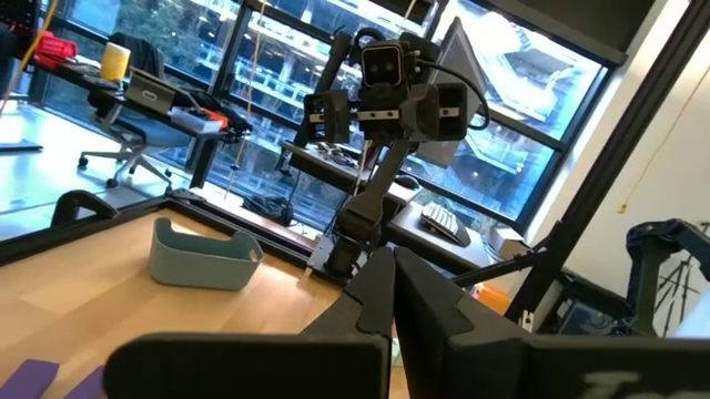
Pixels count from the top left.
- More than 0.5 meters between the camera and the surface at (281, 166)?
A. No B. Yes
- B.
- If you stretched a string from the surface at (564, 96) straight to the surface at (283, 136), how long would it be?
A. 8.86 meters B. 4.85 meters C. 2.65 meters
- C.
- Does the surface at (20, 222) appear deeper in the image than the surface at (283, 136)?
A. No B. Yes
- A.
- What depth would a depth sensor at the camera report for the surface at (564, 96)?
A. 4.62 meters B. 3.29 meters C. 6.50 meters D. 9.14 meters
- B.
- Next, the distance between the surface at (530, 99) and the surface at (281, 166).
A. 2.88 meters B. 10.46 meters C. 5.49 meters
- A.
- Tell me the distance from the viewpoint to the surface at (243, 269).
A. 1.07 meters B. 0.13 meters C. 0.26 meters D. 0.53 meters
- D.
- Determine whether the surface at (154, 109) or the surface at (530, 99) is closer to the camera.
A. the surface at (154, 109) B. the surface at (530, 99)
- A.
